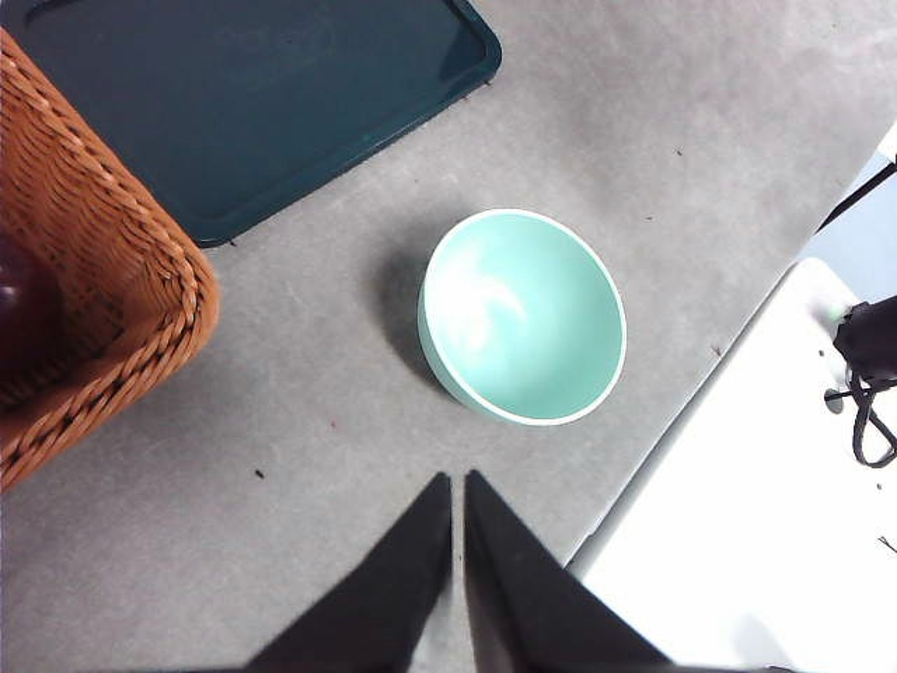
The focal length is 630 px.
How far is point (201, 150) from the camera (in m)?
0.343
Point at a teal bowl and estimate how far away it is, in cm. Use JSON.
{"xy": [522, 323], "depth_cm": 39.6}
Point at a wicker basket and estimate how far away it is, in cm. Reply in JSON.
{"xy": [138, 283], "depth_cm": 28.0}
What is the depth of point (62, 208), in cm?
28.2
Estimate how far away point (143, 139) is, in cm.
33.2
